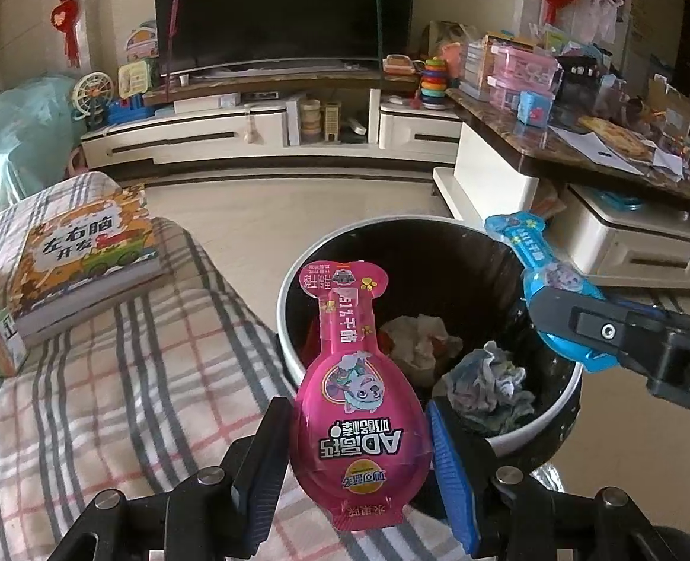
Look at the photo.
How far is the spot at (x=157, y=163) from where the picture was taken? It's roughly 1.56 m from the lens.
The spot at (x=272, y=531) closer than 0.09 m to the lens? Nope
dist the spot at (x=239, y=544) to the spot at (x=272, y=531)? It's about 0.10 m.
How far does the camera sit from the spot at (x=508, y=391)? I'd estimate 0.23 m.
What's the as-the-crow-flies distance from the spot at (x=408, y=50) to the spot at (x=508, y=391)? approx 1.63 m
